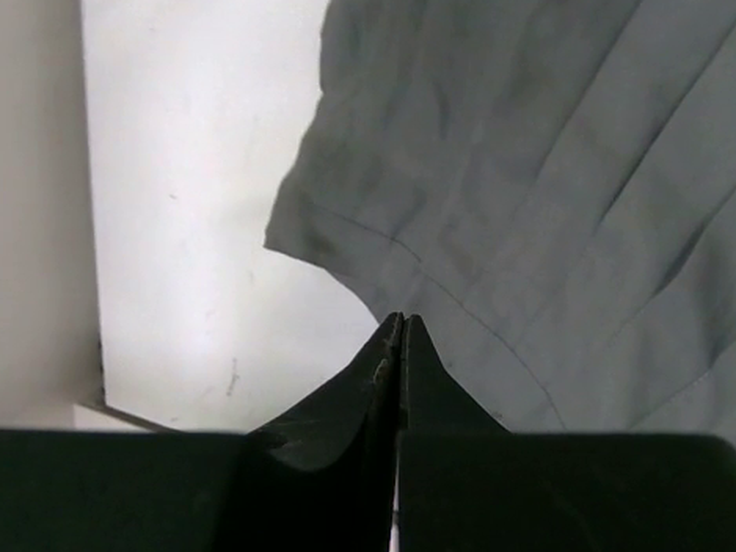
further back: the clothing at (x=619, y=113) or the spot at (x=269, y=303): spot at (x=269, y=303)
closer: the spot at (x=258, y=206) or the spot at (x=55, y=425): spot at (x=258, y=206)
the spot at (x=182, y=350) camera range (cm): 65.3
proximity winner the spot at (x=575, y=203) vs the spot at (x=143, y=389): spot at (x=575, y=203)
distance from camera to the spot at (x=554, y=165) (cm): 31.8
